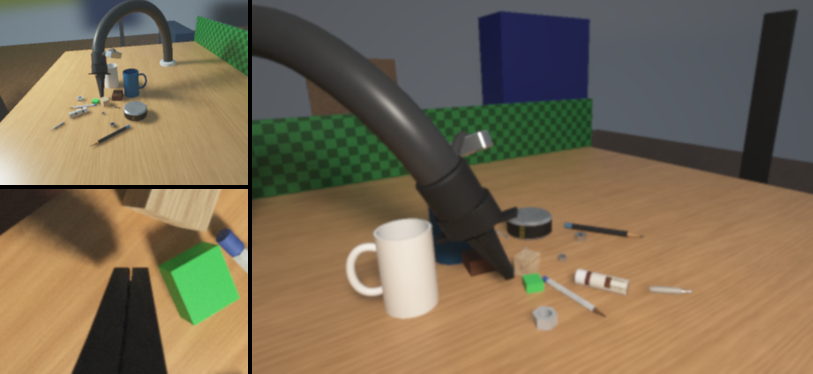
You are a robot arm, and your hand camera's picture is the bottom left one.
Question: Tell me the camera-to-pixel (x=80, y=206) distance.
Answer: I'd say 17.6 centimeters.

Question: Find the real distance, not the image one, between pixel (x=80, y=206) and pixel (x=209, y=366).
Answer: Looks like 9.5 centimeters.

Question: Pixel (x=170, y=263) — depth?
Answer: I'd say 18.8 centimeters.

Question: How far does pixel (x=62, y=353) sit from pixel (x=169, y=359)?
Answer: ~4.8 centimeters

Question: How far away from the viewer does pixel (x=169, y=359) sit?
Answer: I'd say 20.2 centimeters.

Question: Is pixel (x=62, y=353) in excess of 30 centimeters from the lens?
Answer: nope

